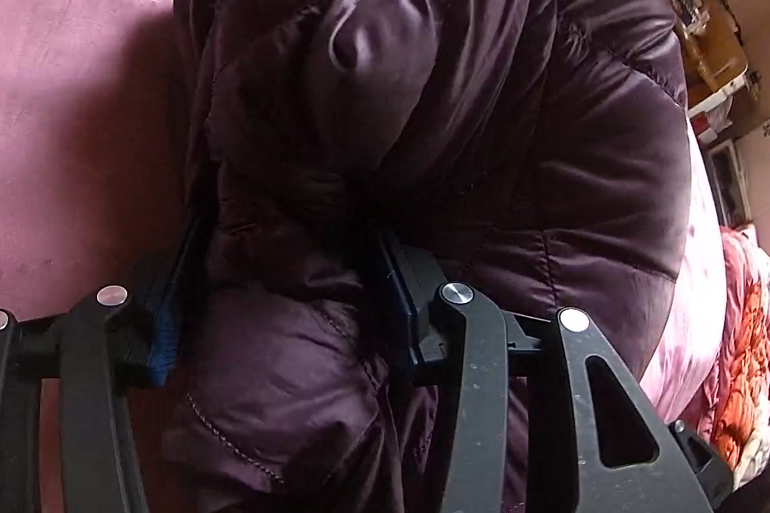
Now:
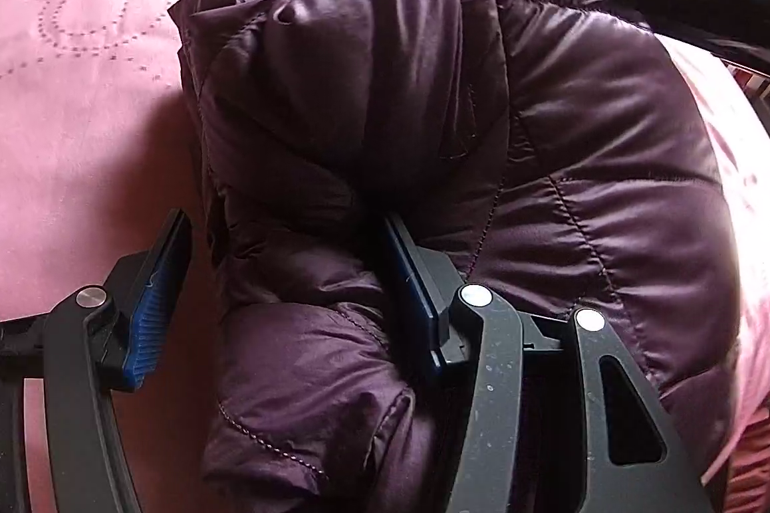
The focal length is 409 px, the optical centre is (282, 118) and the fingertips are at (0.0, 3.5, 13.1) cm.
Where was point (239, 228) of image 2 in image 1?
[231, 204]
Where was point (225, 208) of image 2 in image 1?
[219, 179]
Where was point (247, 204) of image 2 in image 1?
[245, 185]
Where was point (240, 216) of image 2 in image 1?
[235, 193]
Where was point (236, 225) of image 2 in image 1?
[228, 200]
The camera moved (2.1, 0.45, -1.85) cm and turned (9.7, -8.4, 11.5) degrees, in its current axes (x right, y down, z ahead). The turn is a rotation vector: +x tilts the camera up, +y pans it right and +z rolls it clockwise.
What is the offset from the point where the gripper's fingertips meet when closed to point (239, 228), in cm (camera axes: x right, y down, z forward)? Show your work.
Same point in image 1: (231, 204)
Lens distortion: small
Without the rotation = (231, 204) rotated by (-9.7, 8.4, -11.5) degrees = (316, 282)
Disparity in x = 316 − 239 = 77 px
Pixels from centre = 316 − 282 = 34 px
Depth = (focal length × move right − pixels from centre × move ahead) ÷ disparity = (409 × 2.1 − 34 × (-1.85)) ÷ 77 = (858.9 − (-62.9)) ÷ 77 = 921.8 ÷ 77 = 12.0 cm
Right of the camera = (x − centre x) × depth ÷ focal length = (239 − 282) × 12.0 ÷ 409 = -1.3 cm
Down from the camera = (y − centre y) × depth ÷ focal length = (228 − 118) × 12.0 ÷ 409 = 3.2 cm
From the fingertips = (right, down, depth) − fingertips = (-1.3, 3.2, 12.0) − (0.0, 3.5, 13.1) = (-1.3, -0.3, -1.1) cm
Between the fingers? yes
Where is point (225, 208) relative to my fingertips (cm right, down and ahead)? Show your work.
Same point in image 1: (219, 179)
Lens distortion: small
Without the rotation = (219, 179) rotated by (-9.7, 8.4, -11.5) degrees = (299, 257)
Disparity in x = 299 − 225 = 74 px
Pixels from centre = 299 − 282 = 17 px
Depth = (focal length × move right − pixels from centre × move ahead) ÷ disparity = (409 × 2.1 − 17 × (-1.85)) ÷ 74 = (858.9 − (-31.45)) ÷ 74 = 890.35 ÷ 74 = 12.0 cm
Right of the camera = (x − centre x) × depth ÷ focal length = (225 − 282) × 12.0 ÷ 409 = -1.7 cm
Down from the camera = (y − centre y) × depth ÷ focal length = (208 − 118) × 12.0 ÷ 409 = 2.6 cm
From the fingertips = (right, down, depth) − fingertips = (-1.7, 2.6, 12.0) − (0.0, 3.5, 13.1) = (-1.7, -0.9, -1.1) cm
Between the fingers? yes
